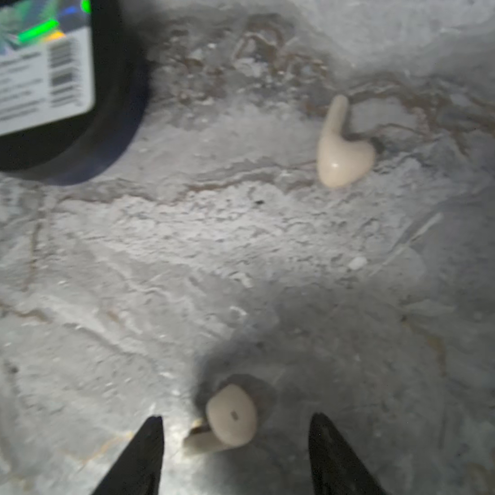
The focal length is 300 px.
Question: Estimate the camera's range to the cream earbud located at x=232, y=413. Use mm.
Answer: Approximately 100 mm.

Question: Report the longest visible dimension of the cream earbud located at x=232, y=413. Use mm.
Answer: Best guess, 25 mm.

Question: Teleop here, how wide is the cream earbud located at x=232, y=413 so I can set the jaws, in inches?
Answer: Just about 0.7 in.

